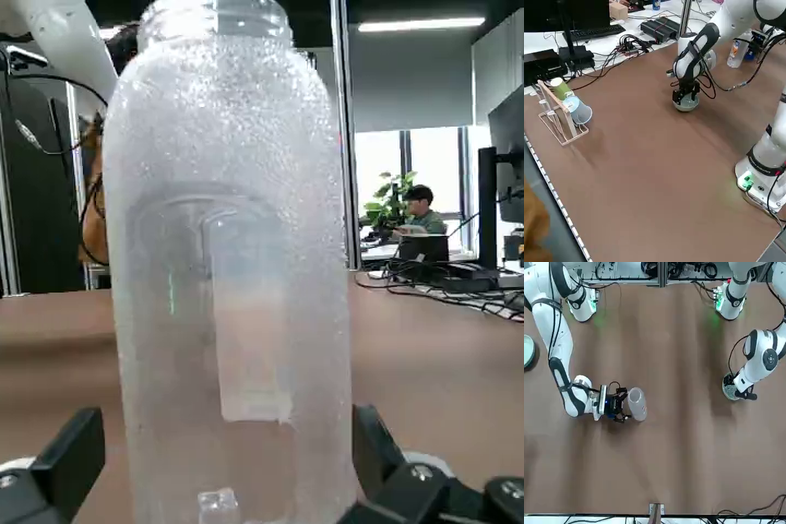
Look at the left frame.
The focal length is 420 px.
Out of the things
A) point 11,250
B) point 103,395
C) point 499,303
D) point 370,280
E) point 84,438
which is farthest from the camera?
point 11,250

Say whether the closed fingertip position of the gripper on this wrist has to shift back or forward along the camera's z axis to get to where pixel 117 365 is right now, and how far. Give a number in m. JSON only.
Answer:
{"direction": "forward", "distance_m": 0.403}

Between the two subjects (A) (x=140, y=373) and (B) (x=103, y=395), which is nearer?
(A) (x=140, y=373)

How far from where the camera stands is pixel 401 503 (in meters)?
0.088

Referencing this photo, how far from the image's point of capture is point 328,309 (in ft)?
0.465

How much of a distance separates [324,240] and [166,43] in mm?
81

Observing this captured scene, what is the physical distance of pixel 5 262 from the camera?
133.0 cm

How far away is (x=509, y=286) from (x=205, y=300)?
977mm

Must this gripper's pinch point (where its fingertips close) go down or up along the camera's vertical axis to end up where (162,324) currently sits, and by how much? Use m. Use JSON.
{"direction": "up", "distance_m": 0.035}

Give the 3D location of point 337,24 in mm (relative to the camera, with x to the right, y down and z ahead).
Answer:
(246, -774, 1375)

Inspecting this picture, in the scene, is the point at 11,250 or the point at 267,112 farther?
the point at 11,250

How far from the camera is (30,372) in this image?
54.9 cm

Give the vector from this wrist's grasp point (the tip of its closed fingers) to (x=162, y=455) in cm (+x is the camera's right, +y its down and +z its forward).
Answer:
(-2.2, 0.9, -1.6)

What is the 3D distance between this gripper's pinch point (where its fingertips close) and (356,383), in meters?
0.312

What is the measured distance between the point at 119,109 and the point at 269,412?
0.359 feet

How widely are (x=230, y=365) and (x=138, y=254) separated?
0.046 m

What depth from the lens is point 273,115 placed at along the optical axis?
0.433 feet

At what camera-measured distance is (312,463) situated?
0.143 metres

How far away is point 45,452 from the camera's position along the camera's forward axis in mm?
111

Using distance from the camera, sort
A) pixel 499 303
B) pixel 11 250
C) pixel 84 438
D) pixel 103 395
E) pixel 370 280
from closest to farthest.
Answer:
pixel 84 438, pixel 103 395, pixel 499 303, pixel 370 280, pixel 11 250

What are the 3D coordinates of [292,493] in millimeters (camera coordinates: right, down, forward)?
(10, 78, 141)

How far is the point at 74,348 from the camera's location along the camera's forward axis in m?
0.659

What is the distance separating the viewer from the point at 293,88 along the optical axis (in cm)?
13.5

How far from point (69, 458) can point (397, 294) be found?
917mm

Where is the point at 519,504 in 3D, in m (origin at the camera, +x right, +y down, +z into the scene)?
(0.053, 0.051, 0.088)

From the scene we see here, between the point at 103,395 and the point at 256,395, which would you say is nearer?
the point at 256,395

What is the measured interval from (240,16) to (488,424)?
34.3 cm
